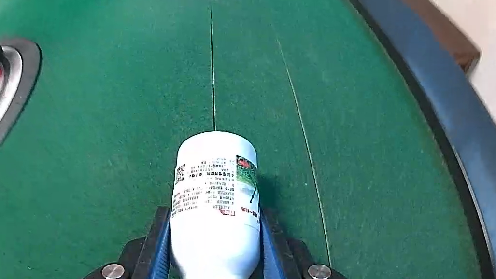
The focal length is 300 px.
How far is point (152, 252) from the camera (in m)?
0.09
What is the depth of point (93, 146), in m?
0.17
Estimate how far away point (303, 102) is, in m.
0.17
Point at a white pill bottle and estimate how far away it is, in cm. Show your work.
Position in the image: (216, 200)
Endpoints: (171, 238), (259, 237)
Apparent size = √((259 − 171)² + (238 − 237)²) = 88 px
Actual size ≈ 3.1 cm
Depth = focal length × actual size ÷ apparent size = 300 × 3.1 ÷ 88 = 10.6 cm
